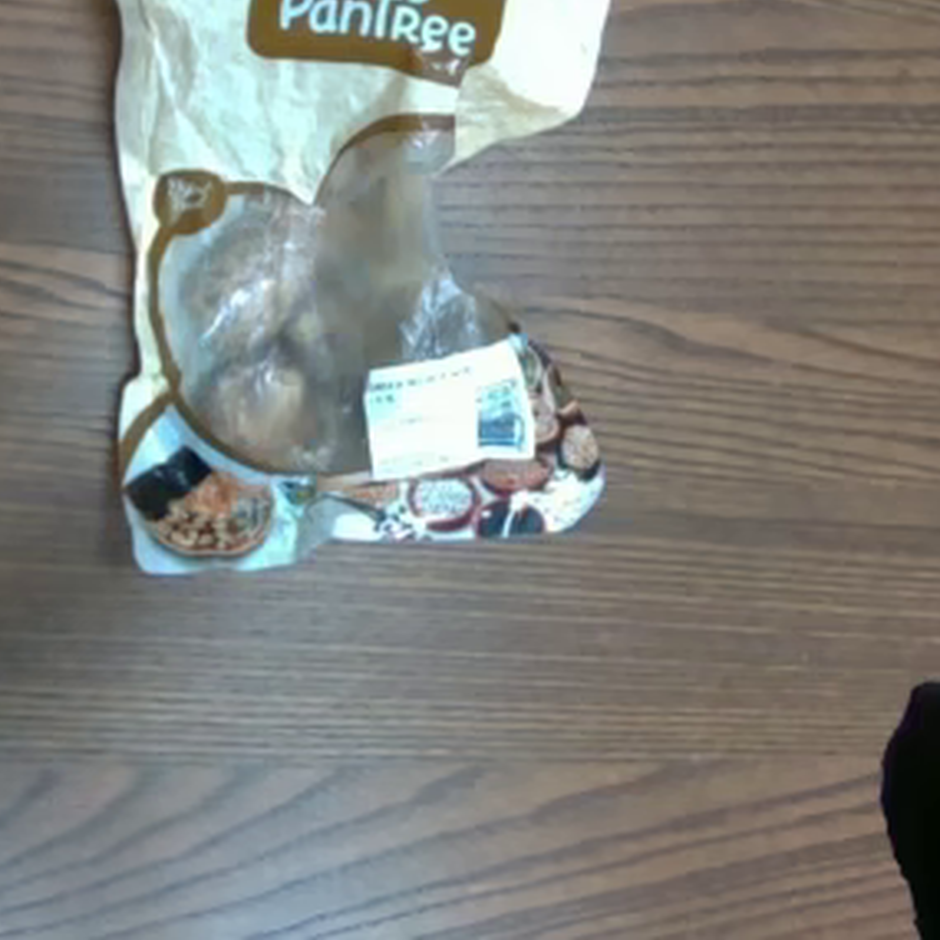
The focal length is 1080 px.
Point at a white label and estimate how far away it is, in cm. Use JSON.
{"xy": [446, 407], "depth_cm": 30.6}
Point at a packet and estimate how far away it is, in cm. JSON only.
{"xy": [357, 11], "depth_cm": 28.9}
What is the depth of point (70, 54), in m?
0.33
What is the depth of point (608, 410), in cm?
37.9
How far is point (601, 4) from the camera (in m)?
0.33
